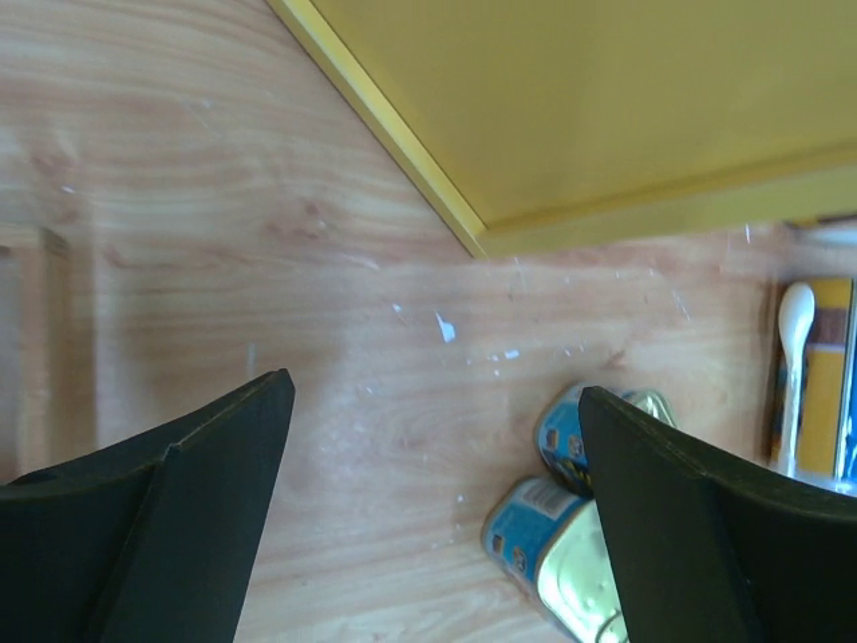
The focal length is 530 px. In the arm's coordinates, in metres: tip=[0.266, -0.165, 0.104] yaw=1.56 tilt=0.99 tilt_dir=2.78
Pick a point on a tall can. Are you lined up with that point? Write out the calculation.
Tall can: at (560, 445)
Where the gripper would land if lowered vertically: (337, 371)
Offset right in the image ≈ 0.110 m
Offset up in the image ≈ -0.037 m
Image right, in the arm's axes = (cos(yaw), sin(yaw)) = (cos(1.56), sin(1.56)) = (0.011, 1.000)
Image up, in the arm's axes = (-sin(yaw), cos(yaw)) = (-1.000, 0.011)
Move = offset right × image right + offset up × image up = 0.110 × (0.011, 1.000) + (-0.037) × (-1.000, 0.011) = (0.038, 0.110) m
New position = tip + move = (0.266, -0.165) + (0.038, 0.110) = (0.304, -0.055) m
Length of the move = √(0.038² + 0.110²) = 0.116 m
Lined up (within 0.02 m)? 0.116 ≥ 0.02, so no
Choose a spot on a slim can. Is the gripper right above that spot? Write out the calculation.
Slim can: at (542, 535)
Where the gripper would land if lowered vertically: (337, 371)
Offset right in the image ≈ 0.089 m
Offset up in the image ≈ -0.074 m
Image right, in the arm's axes = (cos(yaw), sin(yaw)) = (cos(1.56), sin(1.56)) = (0.011, 1.000)
Image up, in the arm's axes = (-sin(yaw), cos(yaw)) = (-1.000, 0.011)
Move = offset right × image right + offset up × image up = 0.089 × (0.011, 1.000) + (-0.074) × (-1.000, 0.011) = (0.075, 0.088) m
New position = tip + move = (0.266, -0.165) + (0.075, 0.088) = (0.341, -0.077) m
Length of the move = √(0.075² + 0.088²) = 0.116 m
Lined up (within 0.02 m)? 0.116 ≥ 0.02, so no
